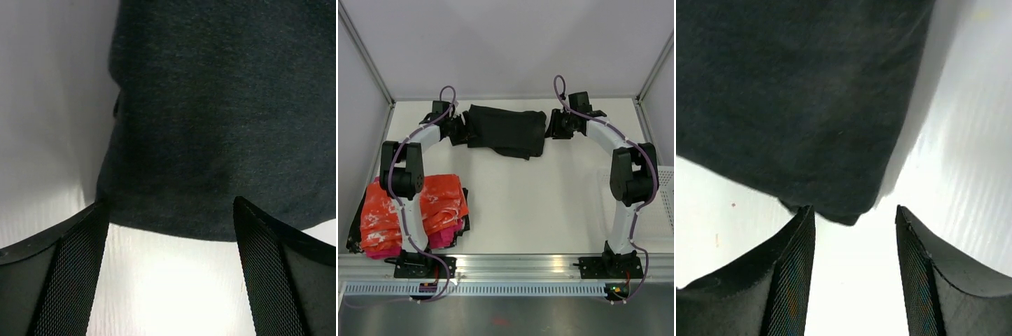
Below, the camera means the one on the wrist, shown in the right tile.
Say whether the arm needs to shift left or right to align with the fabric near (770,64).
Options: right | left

left

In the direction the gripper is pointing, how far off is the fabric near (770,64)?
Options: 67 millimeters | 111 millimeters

111 millimeters

